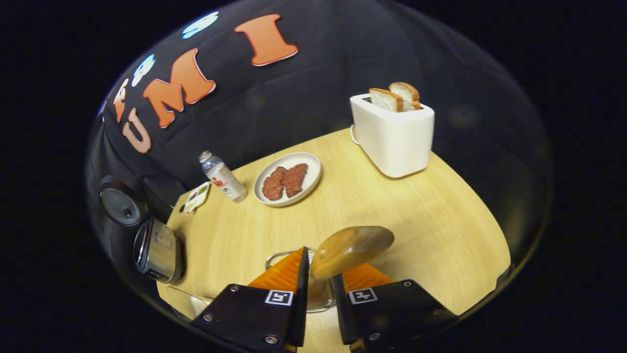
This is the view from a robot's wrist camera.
Find the distance between the wooden spoon @ x=351, y=249 and the camera.
Answer: 7.2 cm.
Find the distance between the spot at x=325, y=157 and the camera.
Answer: 46.8 cm.
Find the distance between the spot at x=364, y=153 and the camera.
Answer: 42.1 cm.
Find the distance between the spot at x=268, y=260 and the camera.
Answer: 26.6 cm.
Find the distance between the spot at x=400, y=72 and the camera.
Answer: 41.6 cm.
